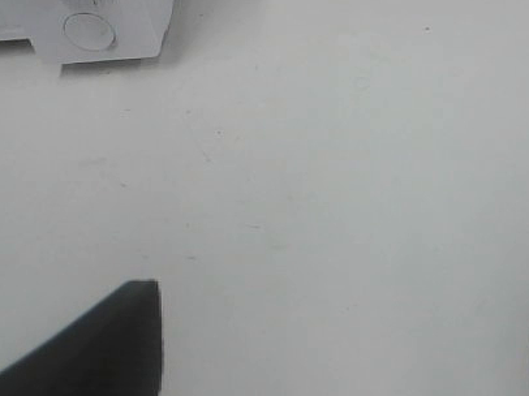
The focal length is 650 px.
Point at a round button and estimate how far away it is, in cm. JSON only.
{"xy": [90, 31], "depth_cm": 49.3}
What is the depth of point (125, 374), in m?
0.101
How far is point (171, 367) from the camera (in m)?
0.369
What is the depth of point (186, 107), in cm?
50.3
